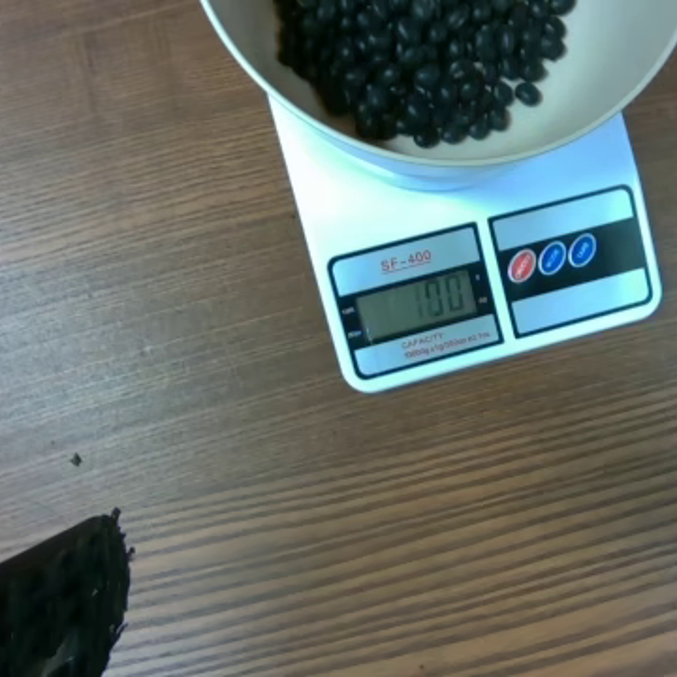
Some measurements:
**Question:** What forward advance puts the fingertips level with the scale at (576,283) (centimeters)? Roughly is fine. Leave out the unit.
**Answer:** 19

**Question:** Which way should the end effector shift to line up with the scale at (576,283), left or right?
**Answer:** right

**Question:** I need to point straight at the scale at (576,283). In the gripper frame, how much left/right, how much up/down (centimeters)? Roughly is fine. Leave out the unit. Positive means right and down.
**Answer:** [7, 3]

